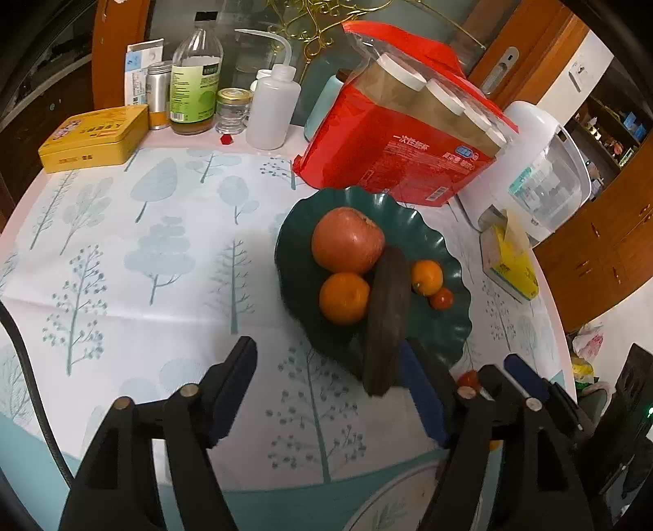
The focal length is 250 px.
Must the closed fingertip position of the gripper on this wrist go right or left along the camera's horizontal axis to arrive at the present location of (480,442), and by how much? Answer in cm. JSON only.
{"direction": "right", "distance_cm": 4.5}

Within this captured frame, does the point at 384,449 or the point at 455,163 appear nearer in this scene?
the point at 384,449

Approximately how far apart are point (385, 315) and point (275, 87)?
300 millimetres

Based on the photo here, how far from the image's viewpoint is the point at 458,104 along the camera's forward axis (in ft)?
0.67

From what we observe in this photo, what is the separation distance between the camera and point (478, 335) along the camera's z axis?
297mm

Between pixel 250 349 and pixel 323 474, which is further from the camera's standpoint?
pixel 323 474

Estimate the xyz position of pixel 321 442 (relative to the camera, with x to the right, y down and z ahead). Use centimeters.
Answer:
(-0.3, 13.6, 17.4)

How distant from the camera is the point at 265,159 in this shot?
0.32m

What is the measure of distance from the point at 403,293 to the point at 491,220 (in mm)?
358

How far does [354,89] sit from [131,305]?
0.940ft

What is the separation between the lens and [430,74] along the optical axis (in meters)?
0.19

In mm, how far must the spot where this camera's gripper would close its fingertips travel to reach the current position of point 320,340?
70

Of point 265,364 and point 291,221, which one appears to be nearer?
point 265,364

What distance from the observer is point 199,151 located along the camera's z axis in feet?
0.94

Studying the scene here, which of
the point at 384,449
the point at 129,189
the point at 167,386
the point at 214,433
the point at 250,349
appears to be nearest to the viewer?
the point at 214,433

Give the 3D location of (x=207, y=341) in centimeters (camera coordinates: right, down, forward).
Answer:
(-9.6, 5.2, 18.5)

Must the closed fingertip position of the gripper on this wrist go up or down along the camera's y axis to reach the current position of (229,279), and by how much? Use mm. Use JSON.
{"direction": "up", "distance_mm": 32}

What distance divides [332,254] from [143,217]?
0.679ft

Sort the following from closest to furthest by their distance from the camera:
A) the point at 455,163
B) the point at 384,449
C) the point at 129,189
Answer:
the point at 384,449
the point at 129,189
the point at 455,163

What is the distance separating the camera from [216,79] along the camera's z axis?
0.25 meters

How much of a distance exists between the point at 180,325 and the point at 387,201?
28.6cm

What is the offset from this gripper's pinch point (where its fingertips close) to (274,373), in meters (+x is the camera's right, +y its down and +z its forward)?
(-0.041, 0.044, 0.061)

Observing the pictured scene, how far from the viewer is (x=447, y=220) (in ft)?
1.34

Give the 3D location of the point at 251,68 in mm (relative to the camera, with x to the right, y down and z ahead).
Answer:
(-133, -375, 321)

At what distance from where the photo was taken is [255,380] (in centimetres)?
18.3

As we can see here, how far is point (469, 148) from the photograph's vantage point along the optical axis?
10.45 inches

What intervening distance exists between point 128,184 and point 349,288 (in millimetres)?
291
